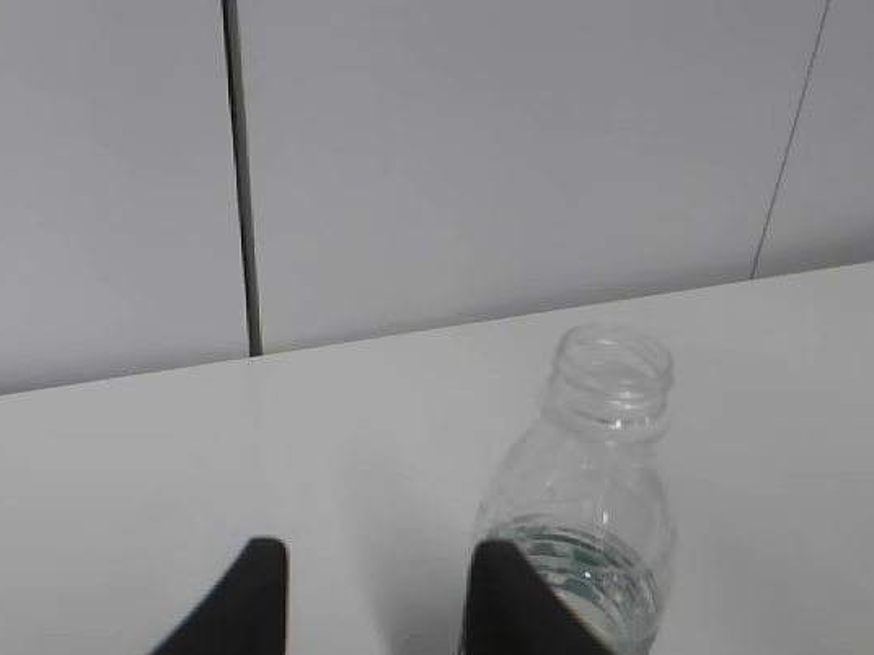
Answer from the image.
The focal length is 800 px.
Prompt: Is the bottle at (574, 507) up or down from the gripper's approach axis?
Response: Down

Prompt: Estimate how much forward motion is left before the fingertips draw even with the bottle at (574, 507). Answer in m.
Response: 0.088m

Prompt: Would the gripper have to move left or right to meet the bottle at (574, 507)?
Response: Right

